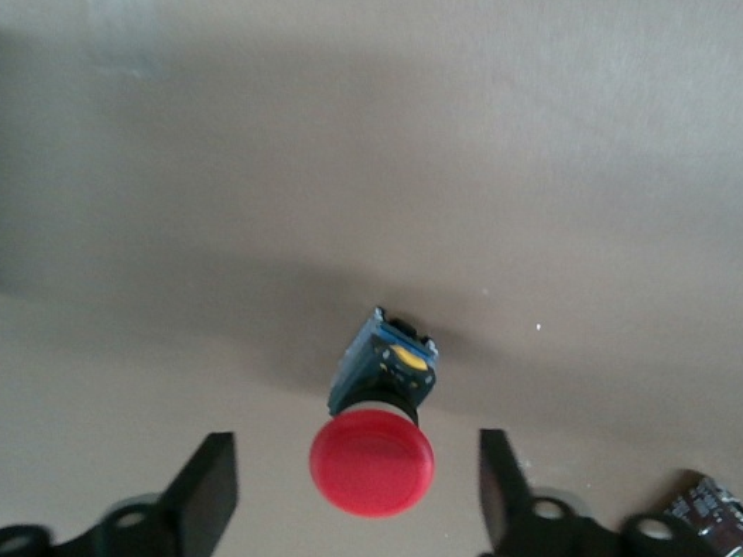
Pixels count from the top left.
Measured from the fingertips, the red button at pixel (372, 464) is 0.7 centimetres away.
